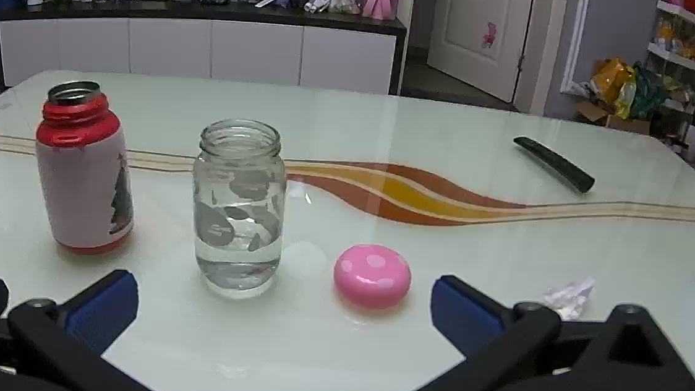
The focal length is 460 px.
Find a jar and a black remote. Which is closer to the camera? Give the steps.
Jar: pixel (240, 178), depth ≈ 30.6 cm
Black remote: pixel (577, 178), depth ≈ 54.8 cm
Depths: 30.6 < 54.8
Answer: jar
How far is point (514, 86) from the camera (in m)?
2.449
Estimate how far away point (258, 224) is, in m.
0.326
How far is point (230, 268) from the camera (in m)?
0.339
